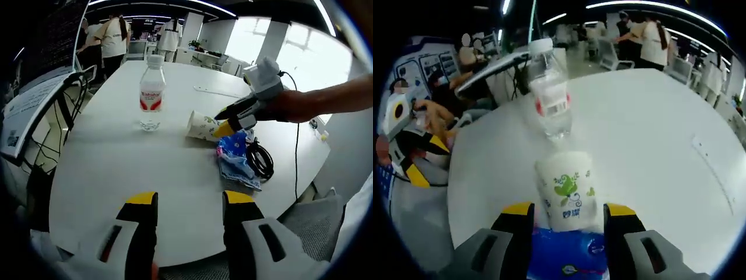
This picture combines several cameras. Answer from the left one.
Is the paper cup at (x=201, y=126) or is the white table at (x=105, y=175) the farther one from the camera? The paper cup
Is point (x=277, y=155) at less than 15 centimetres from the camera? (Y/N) N
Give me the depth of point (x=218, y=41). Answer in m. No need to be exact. Roughly 3.83 metres
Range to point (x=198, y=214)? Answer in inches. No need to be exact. Roughly 7 inches
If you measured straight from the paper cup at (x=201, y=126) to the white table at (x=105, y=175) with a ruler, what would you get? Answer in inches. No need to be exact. Roughly 9 inches
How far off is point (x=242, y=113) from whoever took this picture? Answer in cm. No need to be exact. Roughly 22 centimetres
